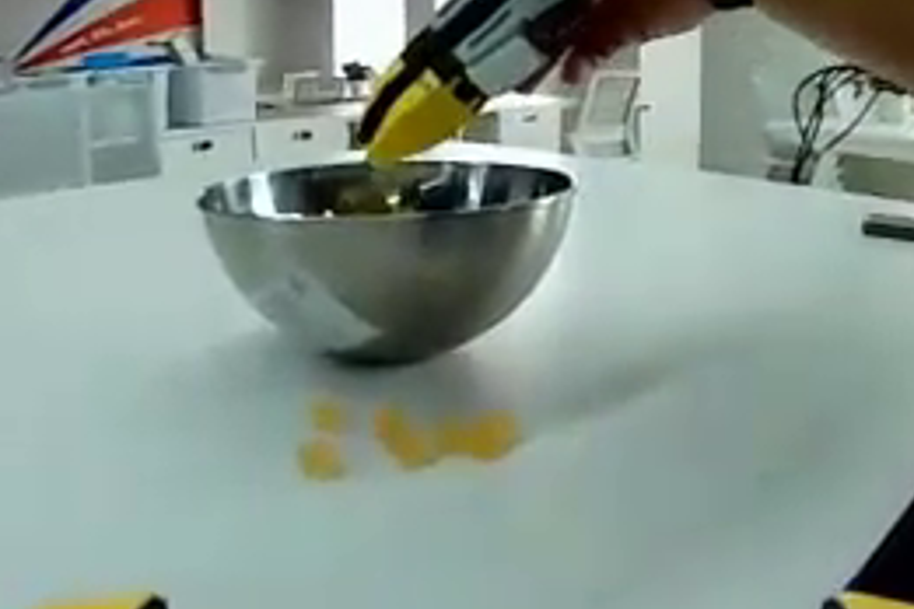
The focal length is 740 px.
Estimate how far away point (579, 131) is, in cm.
374.1
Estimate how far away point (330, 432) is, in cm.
30.6
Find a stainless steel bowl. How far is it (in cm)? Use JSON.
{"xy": [376, 260], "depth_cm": 30.8}
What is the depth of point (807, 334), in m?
0.414
